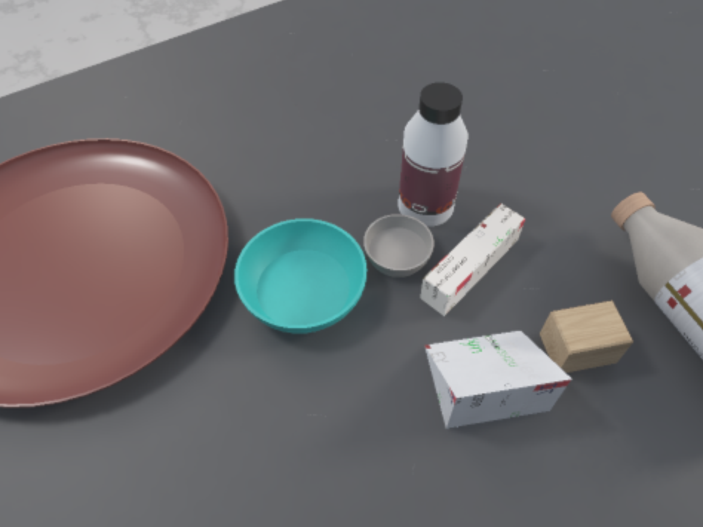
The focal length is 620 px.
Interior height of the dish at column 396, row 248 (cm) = 1.2 cm
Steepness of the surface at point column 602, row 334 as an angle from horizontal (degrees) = 0°
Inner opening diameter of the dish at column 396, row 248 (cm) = 5.2 cm
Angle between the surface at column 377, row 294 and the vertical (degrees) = 90°
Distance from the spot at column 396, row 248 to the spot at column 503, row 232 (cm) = 8.5 cm
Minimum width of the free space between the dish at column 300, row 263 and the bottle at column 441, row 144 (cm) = 6.0 cm
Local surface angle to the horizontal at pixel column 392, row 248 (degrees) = 0°
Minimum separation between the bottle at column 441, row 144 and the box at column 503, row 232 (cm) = 3.2 cm
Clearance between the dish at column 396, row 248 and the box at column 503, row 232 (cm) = 1.3 cm
